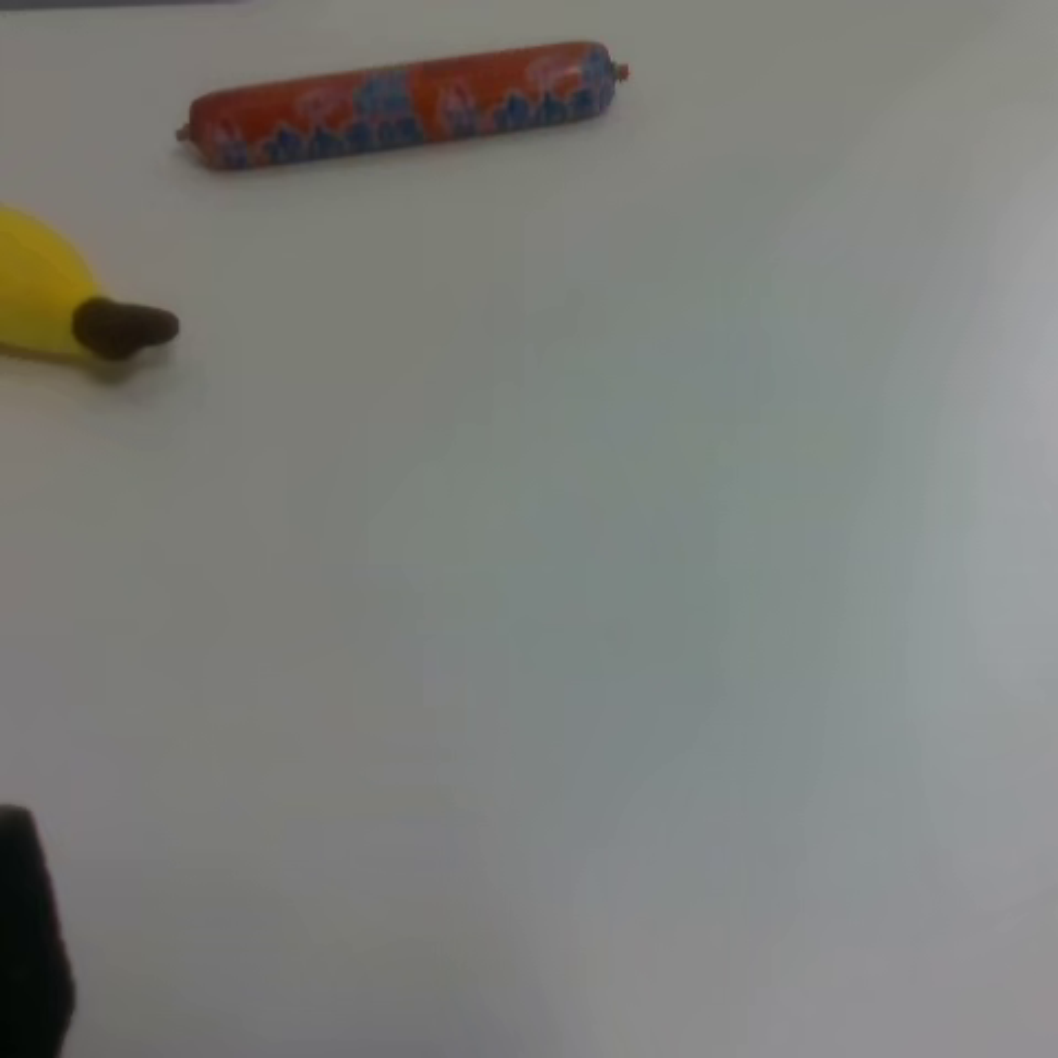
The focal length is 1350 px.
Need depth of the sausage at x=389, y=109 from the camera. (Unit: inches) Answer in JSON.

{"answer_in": 23.8}

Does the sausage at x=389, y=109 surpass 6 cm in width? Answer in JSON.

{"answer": false}

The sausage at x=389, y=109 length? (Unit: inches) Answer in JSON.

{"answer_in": 8.0}

